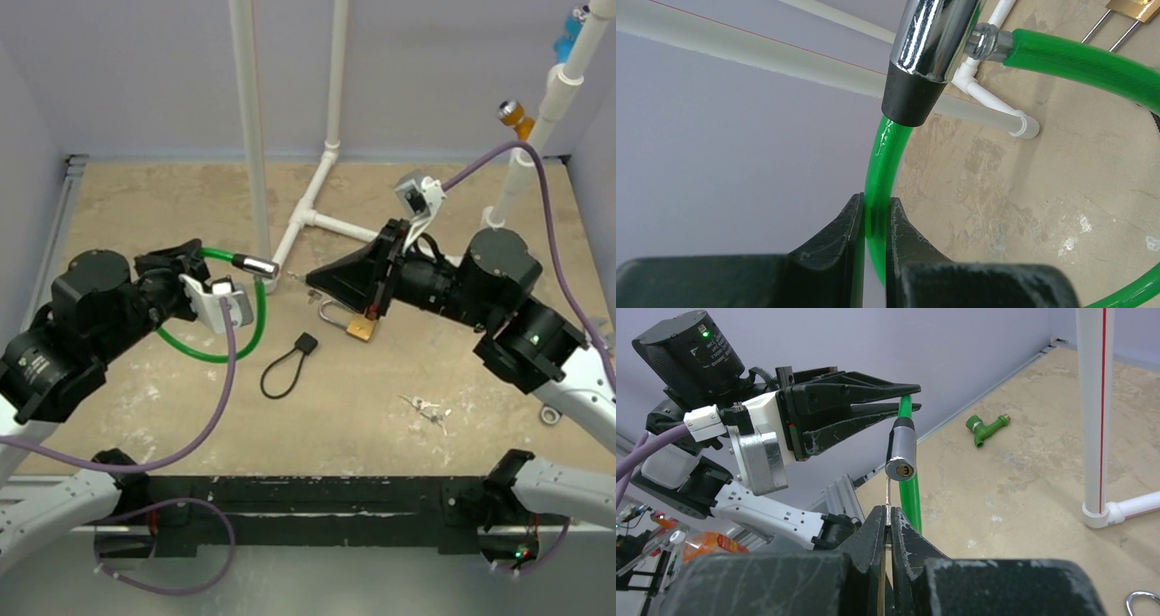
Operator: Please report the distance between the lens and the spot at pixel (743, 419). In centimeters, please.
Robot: approx. 17.6 cm
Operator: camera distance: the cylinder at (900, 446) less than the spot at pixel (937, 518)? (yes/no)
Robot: yes
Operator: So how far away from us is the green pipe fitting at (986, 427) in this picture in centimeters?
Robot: approx. 67.1 cm
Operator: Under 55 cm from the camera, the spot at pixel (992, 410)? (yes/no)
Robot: no
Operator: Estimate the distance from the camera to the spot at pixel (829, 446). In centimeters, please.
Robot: approx. 24.4 cm
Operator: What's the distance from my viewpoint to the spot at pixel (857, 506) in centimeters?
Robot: approx. 74.5 cm
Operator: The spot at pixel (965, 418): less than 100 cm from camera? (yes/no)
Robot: yes
